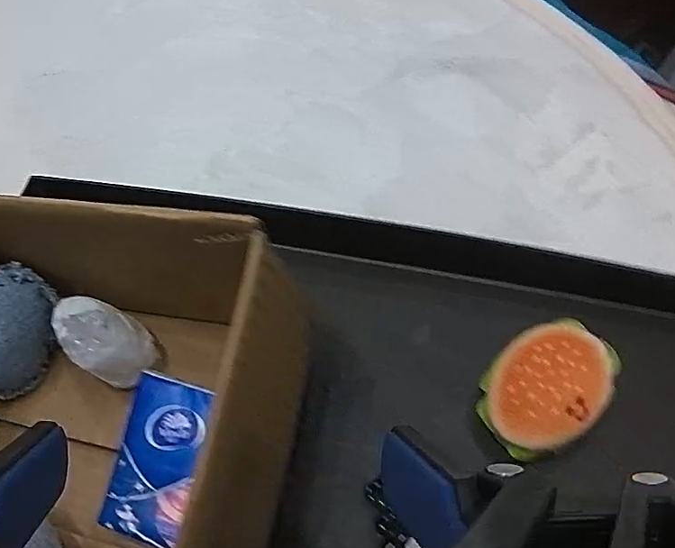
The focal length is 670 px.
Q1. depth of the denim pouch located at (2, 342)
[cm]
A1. 27.5 centimetres

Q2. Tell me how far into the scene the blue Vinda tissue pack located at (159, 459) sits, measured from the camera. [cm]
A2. 26.0 centimetres

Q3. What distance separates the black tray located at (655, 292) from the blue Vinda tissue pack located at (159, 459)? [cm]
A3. 23.3 centimetres

